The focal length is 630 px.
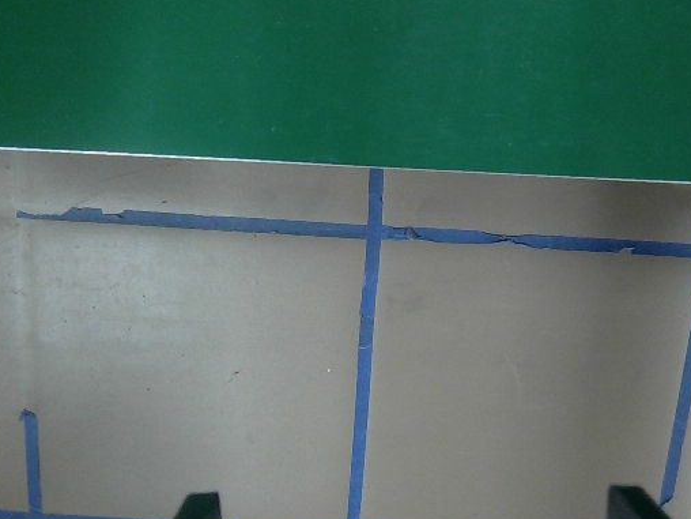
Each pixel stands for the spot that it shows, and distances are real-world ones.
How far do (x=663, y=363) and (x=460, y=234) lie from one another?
0.179 metres

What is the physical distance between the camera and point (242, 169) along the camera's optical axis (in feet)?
1.432

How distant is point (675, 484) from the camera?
1.546 ft

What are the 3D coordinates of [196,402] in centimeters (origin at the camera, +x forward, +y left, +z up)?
(46.9, 11.0, -10.6)

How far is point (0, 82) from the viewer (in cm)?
36.0

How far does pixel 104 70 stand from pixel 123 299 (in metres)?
0.168

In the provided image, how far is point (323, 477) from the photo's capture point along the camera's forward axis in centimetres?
47.7

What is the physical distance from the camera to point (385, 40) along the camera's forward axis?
0.351 m

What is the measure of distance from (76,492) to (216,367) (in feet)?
0.496

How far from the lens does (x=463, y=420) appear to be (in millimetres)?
466

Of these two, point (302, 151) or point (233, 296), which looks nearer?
point (302, 151)

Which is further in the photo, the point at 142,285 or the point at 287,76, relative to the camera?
the point at 142,285

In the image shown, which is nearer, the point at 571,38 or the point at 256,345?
the point at 571,38

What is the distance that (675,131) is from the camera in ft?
1.155

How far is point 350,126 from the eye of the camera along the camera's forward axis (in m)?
0.357

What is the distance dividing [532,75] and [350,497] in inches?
12.93

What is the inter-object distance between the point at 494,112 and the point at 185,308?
0.252m

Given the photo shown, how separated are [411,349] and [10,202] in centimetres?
30.0

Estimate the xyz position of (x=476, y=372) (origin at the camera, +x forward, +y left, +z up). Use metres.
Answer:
(0.459, -0.096, -0.083)

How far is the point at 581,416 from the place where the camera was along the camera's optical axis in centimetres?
46.3

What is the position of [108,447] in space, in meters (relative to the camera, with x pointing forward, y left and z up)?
(0.477, 0.179, -0.142)
